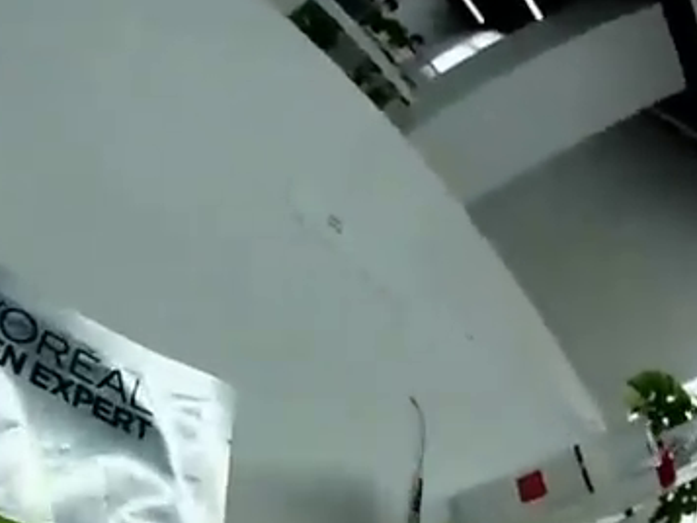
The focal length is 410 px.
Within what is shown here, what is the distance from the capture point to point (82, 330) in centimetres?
10.8

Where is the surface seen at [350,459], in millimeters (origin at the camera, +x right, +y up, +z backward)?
(0, -87, -169)

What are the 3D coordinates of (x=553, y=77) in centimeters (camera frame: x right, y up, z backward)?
(120.2, 122.7, -218.7)

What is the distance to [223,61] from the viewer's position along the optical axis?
310 mm

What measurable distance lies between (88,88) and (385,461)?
0.795ft

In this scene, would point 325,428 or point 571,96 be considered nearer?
point 325,428

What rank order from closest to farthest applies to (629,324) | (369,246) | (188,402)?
(188,402) < (369,246) < (629,324)

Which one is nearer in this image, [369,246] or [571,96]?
[369,246]

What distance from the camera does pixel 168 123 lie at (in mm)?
204

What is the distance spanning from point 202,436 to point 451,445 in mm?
191

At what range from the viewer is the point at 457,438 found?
26.6cm

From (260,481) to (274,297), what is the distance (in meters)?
0.09

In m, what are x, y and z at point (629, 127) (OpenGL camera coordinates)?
(2.390, 1.348, -2.943)

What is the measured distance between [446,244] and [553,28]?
2650 millimetres

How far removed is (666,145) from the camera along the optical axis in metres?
2.58

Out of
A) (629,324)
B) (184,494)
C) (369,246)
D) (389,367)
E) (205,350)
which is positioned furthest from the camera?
(629,324)

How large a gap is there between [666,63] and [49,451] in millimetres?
3268

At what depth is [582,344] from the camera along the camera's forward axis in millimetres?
2201

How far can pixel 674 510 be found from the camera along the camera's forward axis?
21.84 inches

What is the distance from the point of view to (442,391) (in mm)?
289

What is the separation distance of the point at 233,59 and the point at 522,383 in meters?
0.52

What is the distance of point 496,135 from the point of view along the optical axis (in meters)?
2.45

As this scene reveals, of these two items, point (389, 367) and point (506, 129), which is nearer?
point (389, 367)
